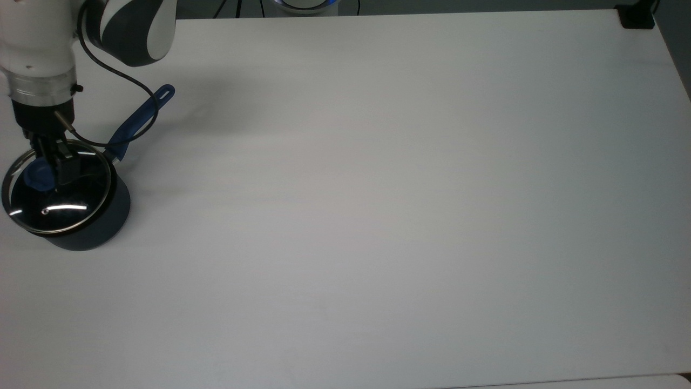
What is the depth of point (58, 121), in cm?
67.0
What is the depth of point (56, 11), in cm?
56.3
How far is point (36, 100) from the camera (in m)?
0.623
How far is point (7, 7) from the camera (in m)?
0.535
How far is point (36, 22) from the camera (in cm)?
55.4
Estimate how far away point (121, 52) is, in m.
0.622
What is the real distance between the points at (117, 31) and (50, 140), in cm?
20.2
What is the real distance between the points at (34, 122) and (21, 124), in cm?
2.2
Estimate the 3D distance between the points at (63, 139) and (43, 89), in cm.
9.7
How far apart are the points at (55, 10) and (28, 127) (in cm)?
18.4
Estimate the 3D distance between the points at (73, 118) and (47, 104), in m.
0.065
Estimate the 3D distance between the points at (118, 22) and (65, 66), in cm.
9.2
